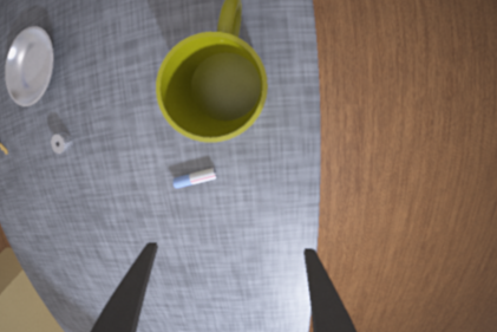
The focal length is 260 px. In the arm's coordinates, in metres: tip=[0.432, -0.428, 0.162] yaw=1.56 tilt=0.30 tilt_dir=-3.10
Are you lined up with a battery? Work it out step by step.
Battery: pixel (195, 177)
Spot straight below the gripper: (241, 175)
Gap right in the image: about -0.044 m
Gap up in the image: about 0.000 m
Image right, in the arm's axes = (cos(yaw), sin(yaw)) = (cos(1.56), sin(1.56)) = (0.011, 1.000)
Image up, in the arm's axes = (-sin(yaw), cos(yaw)) = (-1.000, 0.011)
Move = gap right * image right + gap up * image up = -0.044 * (0.011, 1.000) + 0.000 * (-1.000, 0.011) = (0.000, -0.044) m
Goal = tip + move = (0.432, -0.428) + (0.000, -0.044) = (0.432, -0.472) m
Length of the move = sqrt(0.000^2 + (-0.044)^2) = 0.044 m
Lined up (within 0.02 m)? 0.044 >= 0.02, so no
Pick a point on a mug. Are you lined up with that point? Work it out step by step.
Mug: pixel (213, 82)
Spot straight below the gripper: (241, 175)
Gap right in the image: about -0.027 m
Gap up in the image: about 0.091 m
Image right, in the arm's axes = (cos(yaw), sin(yaw)) = (cos(1.56), sin(1.56)) = (0.011, 1.000)
Image up, in the arm's axes = (-sin(yaw), cos(yaw)) = (-1.000, 0.011)
Move = gap right * image right + gap up * image up = -0.027 * (0.011, 1.000) + 0.091 * (-1.000, 0.011) = (-0.091, -0.026) m
Goal = tip + move = (0.432, -0.428) + (-0.091, -0.026) = (0.341, -0.454) m
Length of the move = sqrt((-0.091)^2 + (-0.026)^2) = 0.095 m
Lined up (within 0.02 m)? 0.095 >= 0.02, so no
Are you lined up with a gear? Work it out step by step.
Gear: pixel (61, 142)
Spot straight below the gripper: (241, 175)
Gap right in the image: about -0.198 m
Gap up in the image: about 0.042 m
Image right, in the arm's axes = (cos(yaw), sin(yaw)) = (cos(1.56), sin(1.56)) = (0.011, 1.000)
Image up, in the arm's axes = (-sin(yaw), cos(yaw)) = (-1.000, 0.011)
Move = gap right * image right + gap up * image up = -0.198 * (0.011, 1.000) + 0.042 * (-1.000, 0.011) = (-0.044, -0.198) m
Goal = tip + move = (0.432, -0.428) + (-0.044, -0.198) = (0.388, -0.626) m
Length of the move = sqrt((-0.044)^2 + (-0.198)^2) = 0.203 m
Lined up (within 0.02 m)? 0.203 >= 0.02, so no
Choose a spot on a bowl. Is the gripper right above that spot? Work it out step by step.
Bowl: pixel (30, 66)
Spot straight below the gripper: (241, 175)
Gap right in the image: about -0.256 m
Gap up in the image: about 0.137 m
Image right, in the arm's axes = (cos(yaw), sin(yaw)) = (cos(1.56), sin(1.56)) = (0.011, 1.000)
Image up, in the arm's axes = (-sin(yaw), cos(yaw)) = (-1.000, 0.011)
Move = gap right * image right + gap up * image up = -0.256 * (0.011, 1.000) + 0.137 * (-1.000, 0.011) = (-0.140, -0.254) m
Goal = tip + move = (0.432, -0.428) + (-0.140, -0.254) = (0.292, -0.682) m
Length of the move = sqrt((-0.140)^2 + (-0.254)^2) = 0.290 m
Lined up (within 0.02 m)? 0.290 >= 0.02, so no
